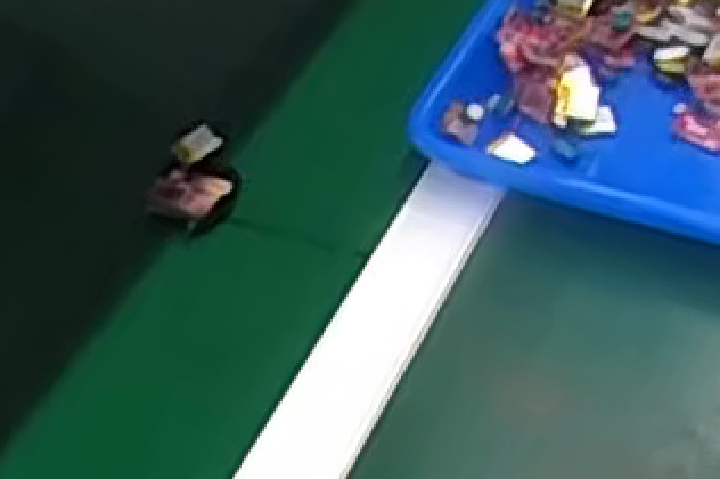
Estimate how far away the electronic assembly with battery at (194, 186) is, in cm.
66.6
